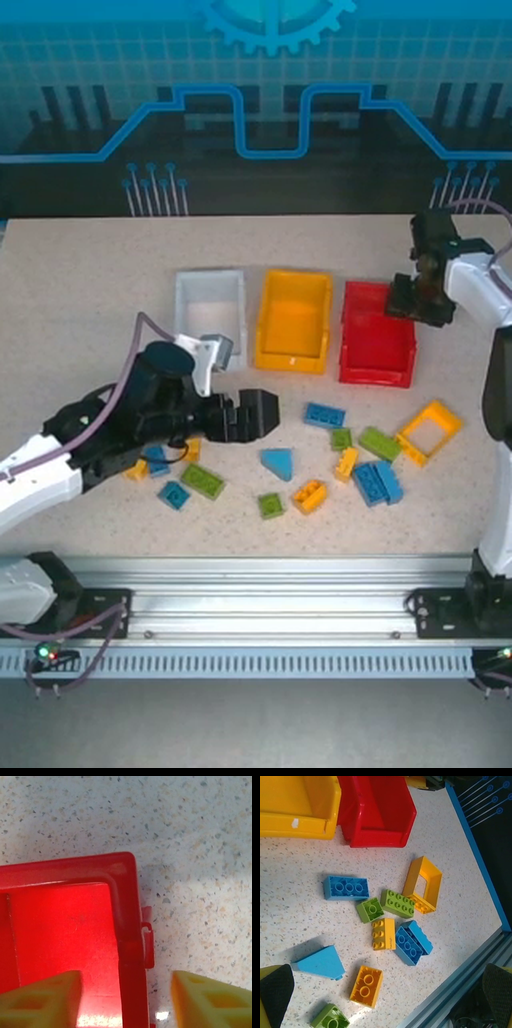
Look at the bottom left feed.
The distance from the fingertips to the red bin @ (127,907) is 3.9 centimetres.
